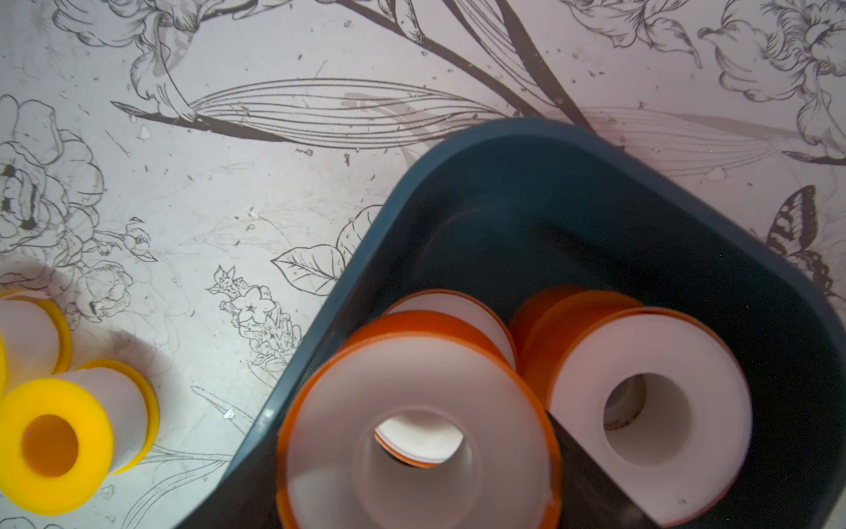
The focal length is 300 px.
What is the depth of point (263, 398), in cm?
16.1
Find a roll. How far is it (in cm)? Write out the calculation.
Position in the image: (318, 474)
Opposite edges: (284, 420), (547, 420)
Size in the image = 547 - 284 = 263 px
True size ≈ 5.9 cm
Depth = focal length × true size / size in the image = 300 × 5.9 / 263 = 6.7 cm
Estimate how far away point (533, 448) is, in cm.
6.5
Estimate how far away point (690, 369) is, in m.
0.100
